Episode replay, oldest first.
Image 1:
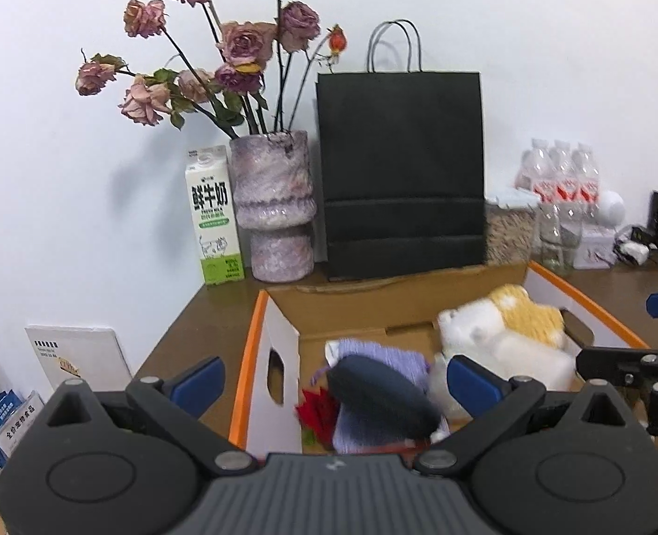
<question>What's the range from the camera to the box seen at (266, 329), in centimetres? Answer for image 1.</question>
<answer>roughly 31.9 cm</answer>
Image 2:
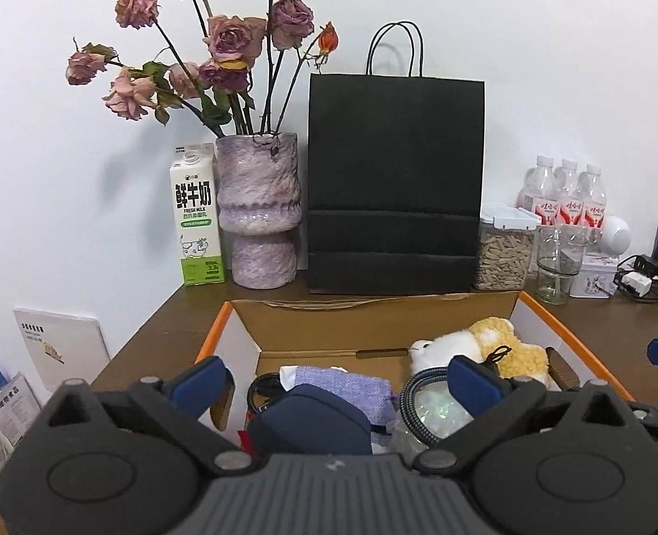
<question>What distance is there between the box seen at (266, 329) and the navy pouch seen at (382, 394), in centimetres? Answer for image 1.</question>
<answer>roughly 17.1 cm</answer>
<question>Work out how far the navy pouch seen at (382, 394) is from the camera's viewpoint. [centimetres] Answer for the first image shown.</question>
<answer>roughly 17.2 cm</answer>
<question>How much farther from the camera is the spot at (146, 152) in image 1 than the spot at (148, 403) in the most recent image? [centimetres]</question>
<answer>53.7 cm</answer>
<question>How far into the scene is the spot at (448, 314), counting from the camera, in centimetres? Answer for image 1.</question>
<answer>roughly 35.0 cm</answer>
